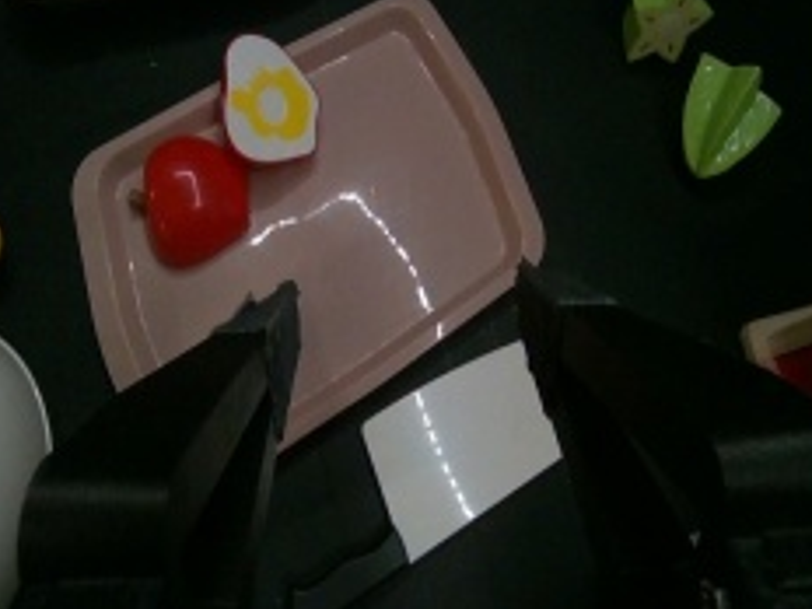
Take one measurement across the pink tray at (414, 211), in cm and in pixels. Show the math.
Actual size ≈ 23.2 cm
Edges: (103, 348), (499, 124)
Apparent size = sqrt((499 - 103)^2 + (348 - 124)^2) = 455 px
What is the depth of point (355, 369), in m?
0.285
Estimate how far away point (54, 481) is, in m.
0.072
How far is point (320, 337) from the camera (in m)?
0.290
